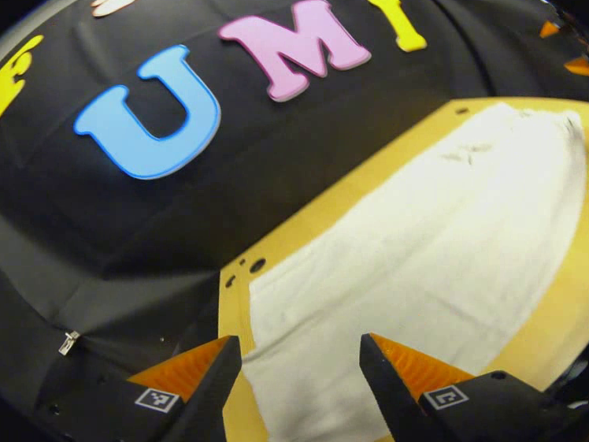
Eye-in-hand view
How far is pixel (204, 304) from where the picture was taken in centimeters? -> 77.5
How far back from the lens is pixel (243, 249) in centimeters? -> 79.7
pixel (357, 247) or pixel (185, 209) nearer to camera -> pixel (357, 247)
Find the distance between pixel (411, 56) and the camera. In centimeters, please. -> 62.0
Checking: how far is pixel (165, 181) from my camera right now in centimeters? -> 59.7
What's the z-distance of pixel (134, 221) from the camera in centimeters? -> 60.5
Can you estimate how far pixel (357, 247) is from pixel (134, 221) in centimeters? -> 59.0
